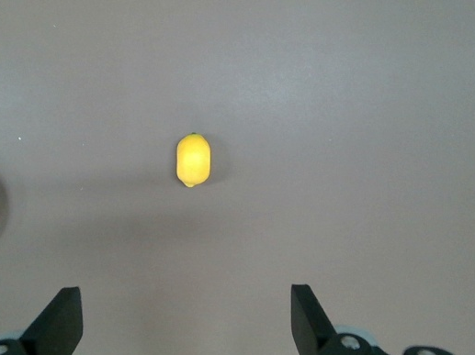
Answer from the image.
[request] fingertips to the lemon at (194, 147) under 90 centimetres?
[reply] Yes
